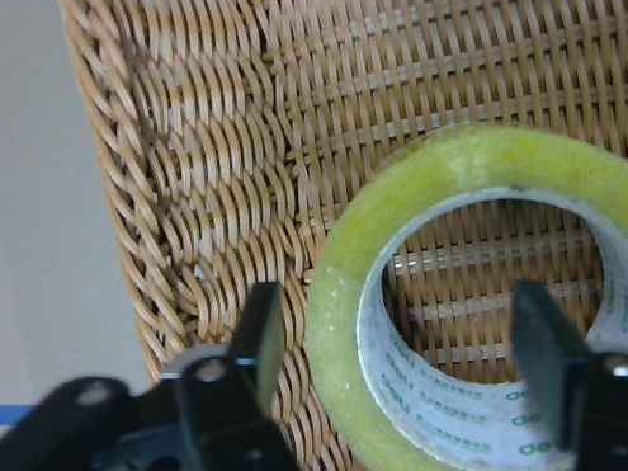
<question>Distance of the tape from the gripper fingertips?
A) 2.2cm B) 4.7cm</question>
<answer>B)</answer>
